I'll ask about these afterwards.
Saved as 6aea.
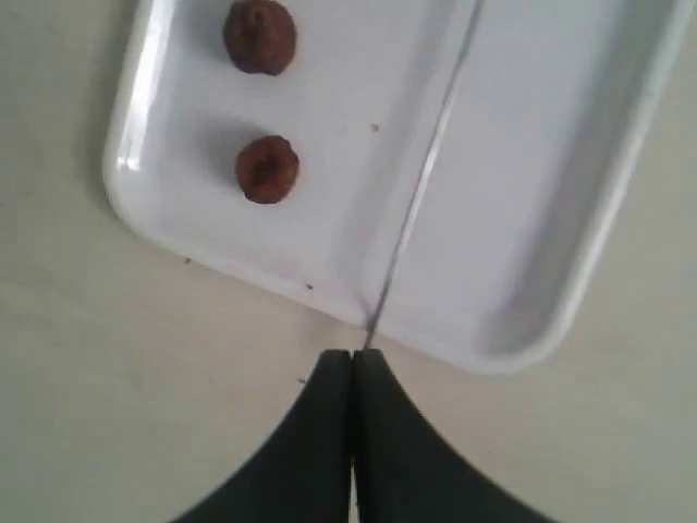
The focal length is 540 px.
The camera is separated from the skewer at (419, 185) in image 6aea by 215 mm.
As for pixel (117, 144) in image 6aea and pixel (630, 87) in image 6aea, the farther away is pixel (117, 144) in image 6aea.
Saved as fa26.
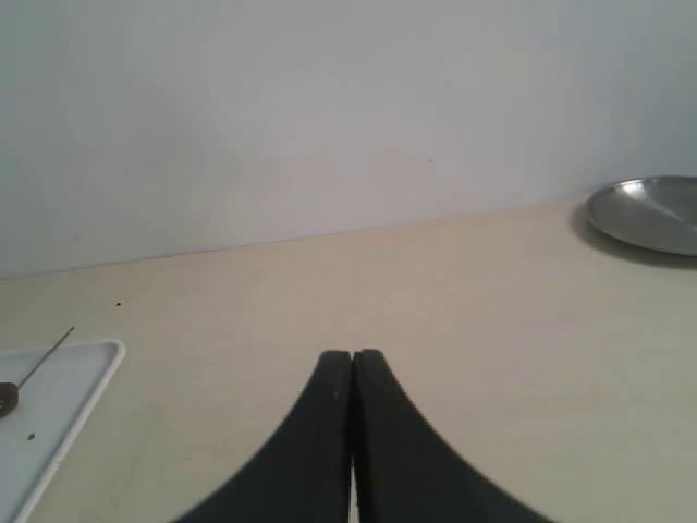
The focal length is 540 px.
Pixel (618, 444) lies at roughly 343 mm from the camera.
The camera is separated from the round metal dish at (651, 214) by 607 mm.
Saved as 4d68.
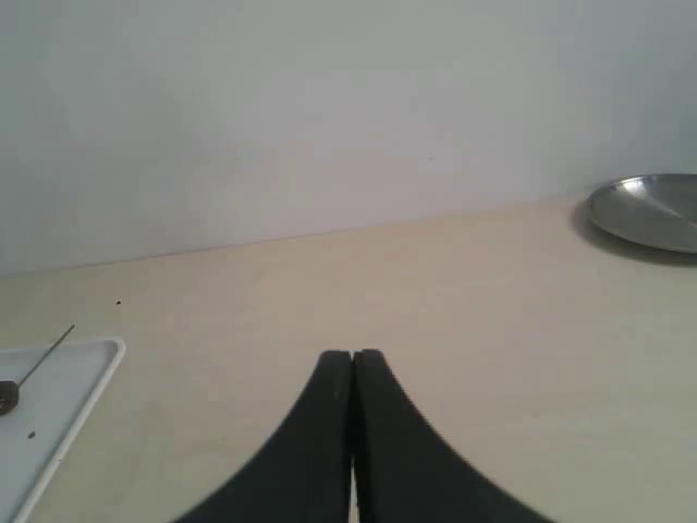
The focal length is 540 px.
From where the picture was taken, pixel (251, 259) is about 639 mm away.
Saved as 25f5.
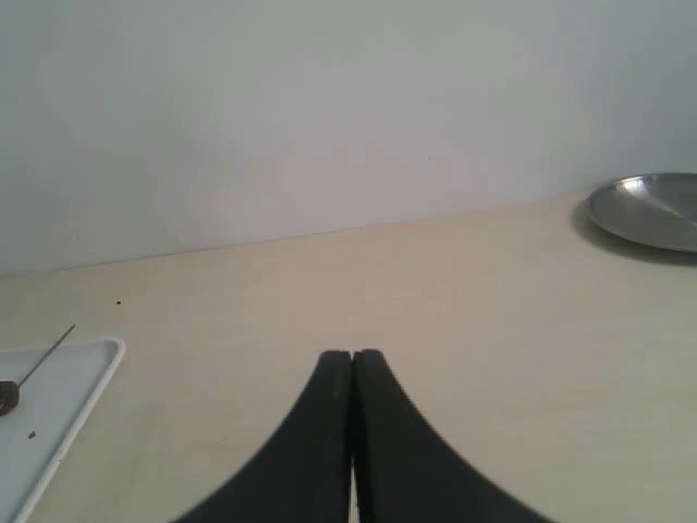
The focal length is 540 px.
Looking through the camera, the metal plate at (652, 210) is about 606 mm away.
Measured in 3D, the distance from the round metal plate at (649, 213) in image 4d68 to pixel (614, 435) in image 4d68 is 341 mm.
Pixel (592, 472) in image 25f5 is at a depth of 326 mm.
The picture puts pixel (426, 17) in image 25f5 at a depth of 556 mm.
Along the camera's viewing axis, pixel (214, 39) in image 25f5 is 563 mm out.
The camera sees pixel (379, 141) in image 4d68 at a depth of 623 mm.
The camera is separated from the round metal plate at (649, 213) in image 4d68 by 603 mm.
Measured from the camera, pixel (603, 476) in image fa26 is 324 mm away.
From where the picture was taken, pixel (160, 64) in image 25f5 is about 576 mm away.
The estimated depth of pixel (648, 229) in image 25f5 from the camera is 569 mm.
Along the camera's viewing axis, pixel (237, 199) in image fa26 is 660 mm out.
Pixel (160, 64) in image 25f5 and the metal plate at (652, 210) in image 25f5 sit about 563 mm from each other.
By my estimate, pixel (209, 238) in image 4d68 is 689 mm from the camera.
